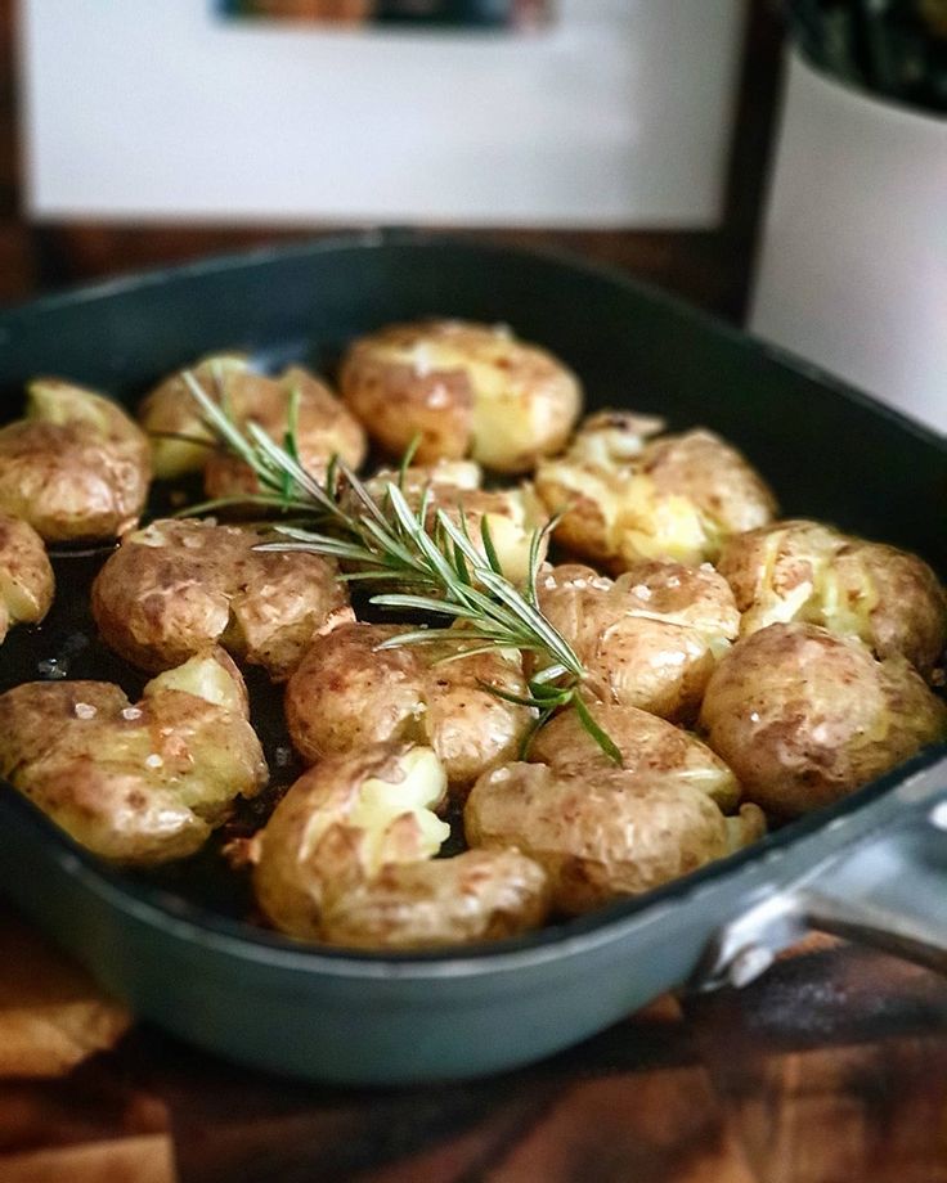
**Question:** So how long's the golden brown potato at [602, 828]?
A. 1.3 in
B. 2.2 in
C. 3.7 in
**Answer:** B. 2.2 in

